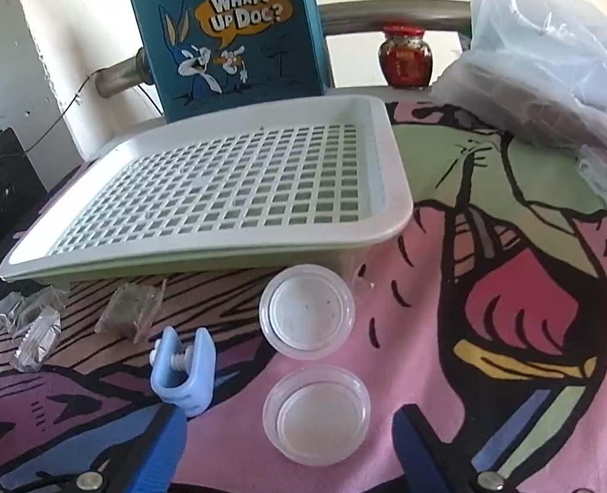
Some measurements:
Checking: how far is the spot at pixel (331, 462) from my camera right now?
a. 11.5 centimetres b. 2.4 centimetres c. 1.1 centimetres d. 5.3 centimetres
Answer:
a
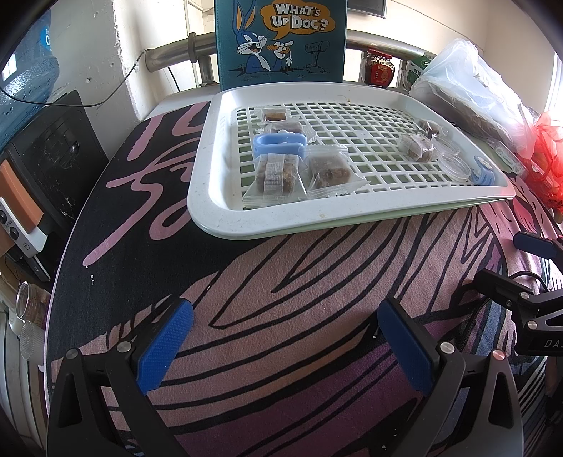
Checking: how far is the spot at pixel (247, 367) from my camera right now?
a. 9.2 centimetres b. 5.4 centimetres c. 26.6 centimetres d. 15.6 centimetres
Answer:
a
